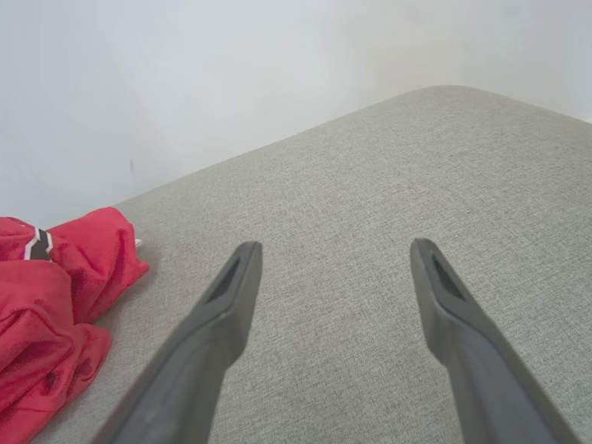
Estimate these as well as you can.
Prompt: What's the camera depth reading for pixel (514, 21) (mm)? Format: JSON
Response: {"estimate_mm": 620}

Prompt: Measure pixel (301, 85) to pixel (2, 98), straight line. Measure in mm. Format: JSON
Response: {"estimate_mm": 421}

Prompt: Is it pixel (432, 388) or pixel (301, 85) that's closer to the camera? Format: JSON
Response: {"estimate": "pixel (432, 388)"}

Prompt: please estimate depth for pixel (320, 151)
Measure in mm. Format: JSON
Response: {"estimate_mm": 402}

Prompt: how far away is pixel (234, 74) from the camera in this shot
Measure in mm. Format: JSON
Response: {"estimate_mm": 588}

Prompt: How far off is pixel (320, 151) from pixel (432, 388) (mm)? Format: JSON
Response: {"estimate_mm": 280}

Prompt: From this vantage point, how far off is pixel (280, 88) (mm)? Format: JSON
Response: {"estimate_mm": 608}

Prompt: What's the distance between pixel (514, 21) and pixel (234, 74) (mm)? Format: JSON
Response: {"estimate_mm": 513}

